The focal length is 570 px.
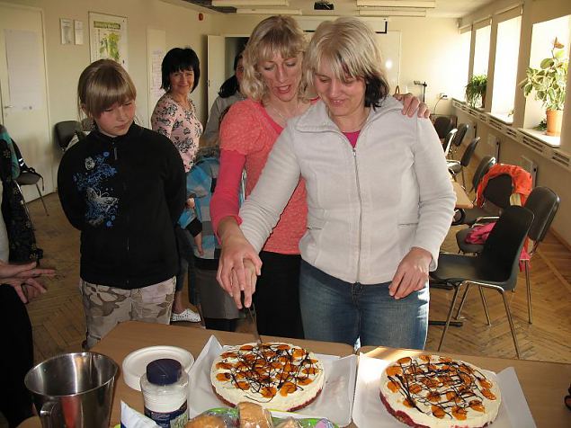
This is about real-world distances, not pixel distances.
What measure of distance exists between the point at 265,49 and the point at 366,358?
3.07ft

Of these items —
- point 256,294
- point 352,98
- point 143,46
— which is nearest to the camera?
point 352,98

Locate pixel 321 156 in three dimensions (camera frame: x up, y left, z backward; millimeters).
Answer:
(155, -96, -1510)

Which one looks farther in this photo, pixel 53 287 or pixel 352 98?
pixel 53 287

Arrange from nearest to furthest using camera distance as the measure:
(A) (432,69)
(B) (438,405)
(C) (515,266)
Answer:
1. (B) (438,405)
2. (C) (515,266)
3. (A) (432,69)

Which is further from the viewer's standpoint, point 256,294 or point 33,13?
point 33,13

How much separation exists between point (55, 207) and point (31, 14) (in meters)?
2.16

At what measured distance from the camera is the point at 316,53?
142 centimetres

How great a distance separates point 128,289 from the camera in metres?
2.08

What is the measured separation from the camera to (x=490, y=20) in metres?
9.63

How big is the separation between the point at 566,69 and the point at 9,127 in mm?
5896

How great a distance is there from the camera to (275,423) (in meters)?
1.03

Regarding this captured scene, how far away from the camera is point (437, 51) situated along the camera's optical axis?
12.8 meters

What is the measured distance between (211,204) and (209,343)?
0.40 metres

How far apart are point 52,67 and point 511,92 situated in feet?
22.5

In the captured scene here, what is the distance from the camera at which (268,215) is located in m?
1.56

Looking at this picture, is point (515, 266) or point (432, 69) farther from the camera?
point (432, 69)

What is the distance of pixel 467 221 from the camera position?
416cm

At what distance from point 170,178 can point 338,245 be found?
2.97 ft

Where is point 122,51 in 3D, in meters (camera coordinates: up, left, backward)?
(2.48, 2.49, -8.65)

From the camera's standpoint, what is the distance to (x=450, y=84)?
1287 centimetres

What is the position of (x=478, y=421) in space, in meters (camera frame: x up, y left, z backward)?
(-0.41, -0.38, -1.11)

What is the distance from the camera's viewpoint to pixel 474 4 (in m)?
9.84
